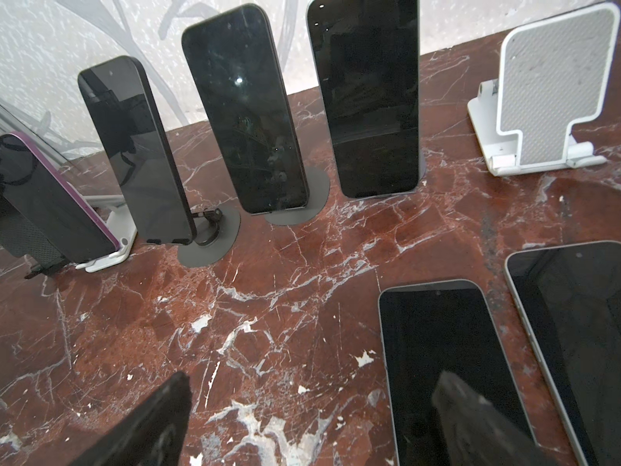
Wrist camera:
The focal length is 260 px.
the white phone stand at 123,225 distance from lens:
38 cm.
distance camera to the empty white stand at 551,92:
20 cm.
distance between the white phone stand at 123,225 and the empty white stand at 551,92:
49 cm.
